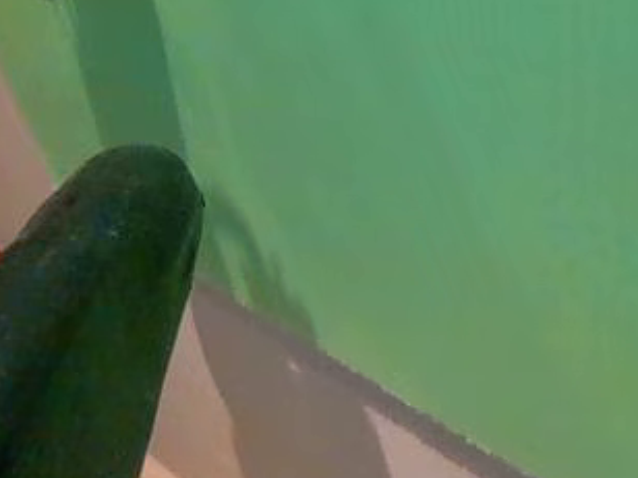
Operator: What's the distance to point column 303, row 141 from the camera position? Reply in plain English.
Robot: Measured from the camera, point column 303, row 141 is 25.4 centimeters away.
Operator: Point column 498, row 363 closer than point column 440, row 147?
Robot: No.
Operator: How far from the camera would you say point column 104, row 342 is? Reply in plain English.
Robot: The camera is separated from point column 104, row 342 by 7.5 centimeters.
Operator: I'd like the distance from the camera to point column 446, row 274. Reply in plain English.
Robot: Point column 446, row 274 has a depth from the camera of 24.1 centimeters.
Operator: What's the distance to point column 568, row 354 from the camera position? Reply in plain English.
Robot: The z-distance from the camera to point column 568, row 354 is 22.3 centimeters.
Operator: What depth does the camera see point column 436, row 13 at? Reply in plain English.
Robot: The distance from the camera to point column 436, row 13 is 18.0 centimeters.
